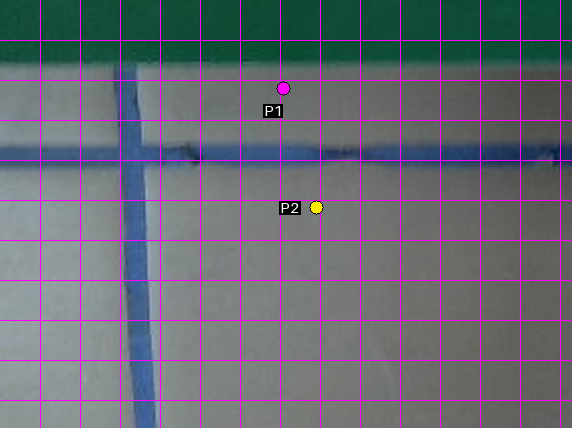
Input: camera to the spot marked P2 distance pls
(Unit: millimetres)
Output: Approx. 403 millimeters.
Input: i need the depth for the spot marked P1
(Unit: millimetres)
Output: Approx. 387 millimeters.
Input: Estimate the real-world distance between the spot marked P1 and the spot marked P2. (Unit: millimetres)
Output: Approx. 54 millimeters.
